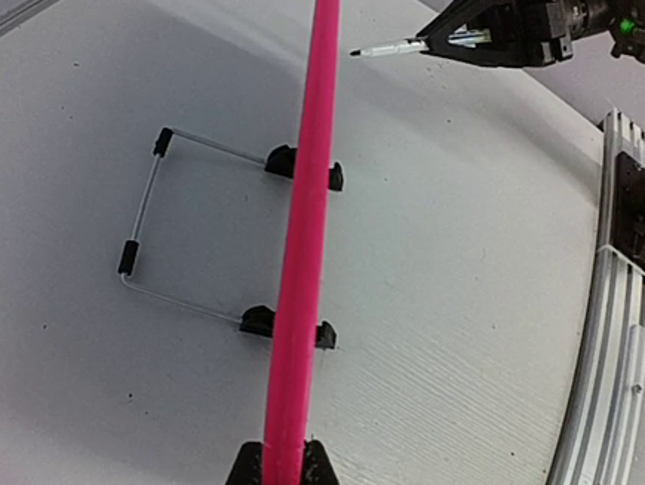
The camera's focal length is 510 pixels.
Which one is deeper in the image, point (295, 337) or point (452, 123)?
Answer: The farther one is point (452, 123).
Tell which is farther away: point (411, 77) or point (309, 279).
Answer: Point (411, 77), I'd say.
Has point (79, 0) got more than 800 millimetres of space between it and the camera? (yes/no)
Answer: no
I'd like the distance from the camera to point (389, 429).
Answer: 383 millimetres from the camera.
